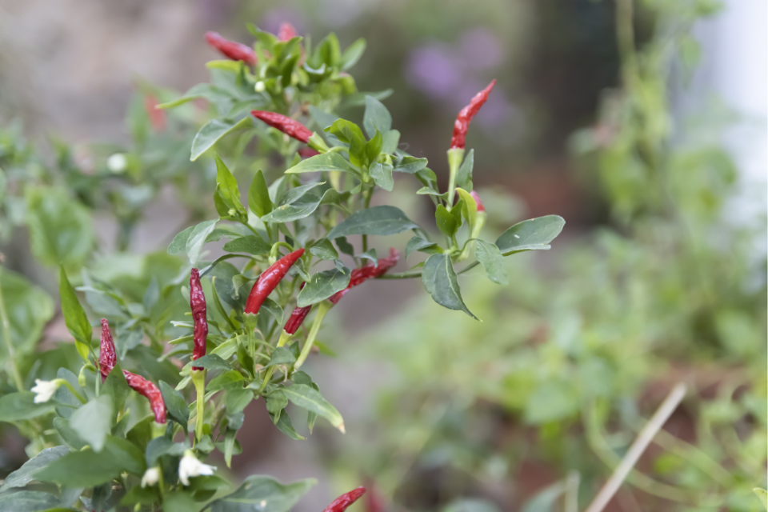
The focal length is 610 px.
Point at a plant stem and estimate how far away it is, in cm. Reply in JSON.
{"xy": [313, 333], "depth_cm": 21.4}
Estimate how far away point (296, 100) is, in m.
0.261
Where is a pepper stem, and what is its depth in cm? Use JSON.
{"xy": [201, 401], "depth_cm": 19.4}
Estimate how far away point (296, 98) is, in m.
0.257
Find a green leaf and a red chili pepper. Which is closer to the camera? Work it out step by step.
Green leaf: pixel (95, 465), depth ≈ 17.4 cm
Red chili pepper: pixel (198, 316), depth ≈ 19.7 cm
Comparison: 17.4 < 19.7
Answer: green leaf
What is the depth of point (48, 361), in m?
0.282
